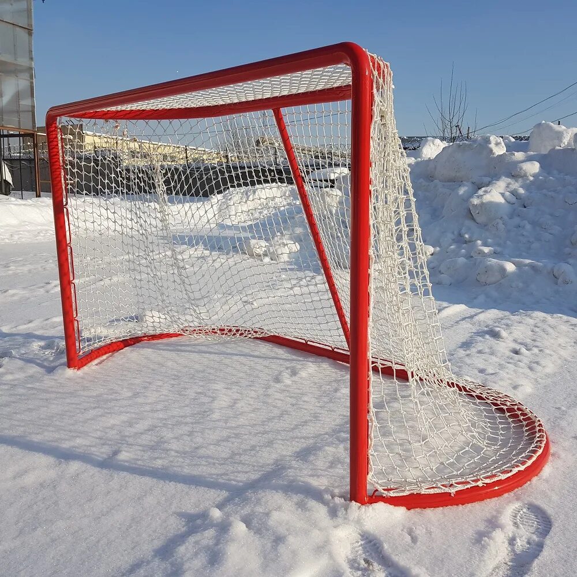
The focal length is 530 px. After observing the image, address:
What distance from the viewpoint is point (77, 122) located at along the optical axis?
2.97 meters

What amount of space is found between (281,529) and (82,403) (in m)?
1.38

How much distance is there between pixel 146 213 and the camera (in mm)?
3424

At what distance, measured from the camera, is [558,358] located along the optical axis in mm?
3244

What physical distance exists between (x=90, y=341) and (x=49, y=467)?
5.41ft

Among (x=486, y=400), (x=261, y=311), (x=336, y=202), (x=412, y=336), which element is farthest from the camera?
(x=261, y=311)

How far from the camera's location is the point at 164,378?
2828 millimetres

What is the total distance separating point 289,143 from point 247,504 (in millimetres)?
2015

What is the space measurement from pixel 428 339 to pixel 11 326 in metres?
3.07

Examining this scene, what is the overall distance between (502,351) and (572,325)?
1.04 m

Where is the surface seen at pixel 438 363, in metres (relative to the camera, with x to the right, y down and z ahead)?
(0.66, 0.33, 2.34)

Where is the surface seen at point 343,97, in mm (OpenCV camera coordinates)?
(248, -870, 2400)

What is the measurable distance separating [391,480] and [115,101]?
2.02 meters

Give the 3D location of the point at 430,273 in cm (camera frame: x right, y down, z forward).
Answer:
(157, -17, 585)

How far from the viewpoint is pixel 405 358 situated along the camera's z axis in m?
2.02

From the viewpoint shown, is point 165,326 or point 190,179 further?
point 190,179

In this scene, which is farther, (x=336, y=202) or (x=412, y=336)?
(x=336, y=202)

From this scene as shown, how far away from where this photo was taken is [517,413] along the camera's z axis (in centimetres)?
238

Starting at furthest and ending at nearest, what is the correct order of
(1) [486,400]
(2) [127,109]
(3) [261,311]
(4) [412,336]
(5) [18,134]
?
1. (5) [18,134]
2. (3) [261,311]
3. (2) [127,109]
4. (1) [486,400]
5. (4) [412,336]

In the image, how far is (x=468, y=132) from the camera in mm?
20453

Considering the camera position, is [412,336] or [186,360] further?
[186,360]

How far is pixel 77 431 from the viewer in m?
2.23

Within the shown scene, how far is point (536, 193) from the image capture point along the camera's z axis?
6.44 metres
